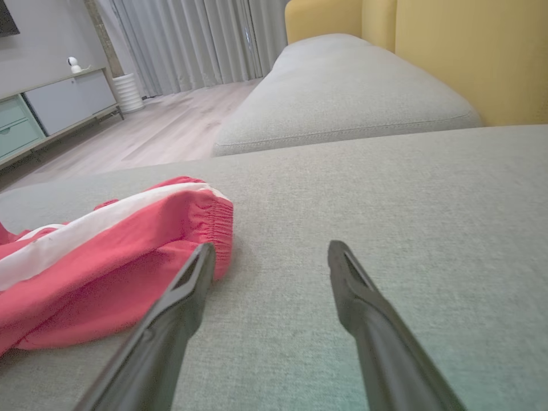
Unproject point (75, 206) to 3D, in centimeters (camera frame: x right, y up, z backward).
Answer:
(-24.9, -0.2, -34.4)

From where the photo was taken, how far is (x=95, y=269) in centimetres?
16.1

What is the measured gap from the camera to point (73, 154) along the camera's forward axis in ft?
6.864

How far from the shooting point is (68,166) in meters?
1.864

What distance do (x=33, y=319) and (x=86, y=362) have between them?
0.042 m

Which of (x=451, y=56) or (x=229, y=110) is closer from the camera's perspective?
(x=451, y=56)

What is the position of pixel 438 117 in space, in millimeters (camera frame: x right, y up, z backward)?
(299, 158, -525)

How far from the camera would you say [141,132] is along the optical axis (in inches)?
89.14

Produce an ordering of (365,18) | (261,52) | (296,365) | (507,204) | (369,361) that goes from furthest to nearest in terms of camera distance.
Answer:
(261,52) > (365,18) > (507,204) > (296,365) > (369,361)

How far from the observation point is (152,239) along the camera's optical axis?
0.171m

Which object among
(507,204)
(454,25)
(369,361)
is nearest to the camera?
(369,361)

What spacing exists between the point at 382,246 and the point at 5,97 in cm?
249.0

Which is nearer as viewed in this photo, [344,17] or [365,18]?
[365,18]

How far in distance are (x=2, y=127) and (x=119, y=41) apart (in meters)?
2.073

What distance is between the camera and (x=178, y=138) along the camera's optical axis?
1936 millimetres

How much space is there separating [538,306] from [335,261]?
134 mm

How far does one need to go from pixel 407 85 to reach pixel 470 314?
2.029 ft

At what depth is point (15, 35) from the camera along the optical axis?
6.999ft

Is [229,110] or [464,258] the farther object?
[229,110]

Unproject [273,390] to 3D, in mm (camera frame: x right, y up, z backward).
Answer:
(0, -92, -132)

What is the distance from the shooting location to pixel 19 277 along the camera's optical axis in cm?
17.4

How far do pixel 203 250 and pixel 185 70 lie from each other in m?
4.047

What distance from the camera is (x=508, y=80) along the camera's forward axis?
0.510 meters
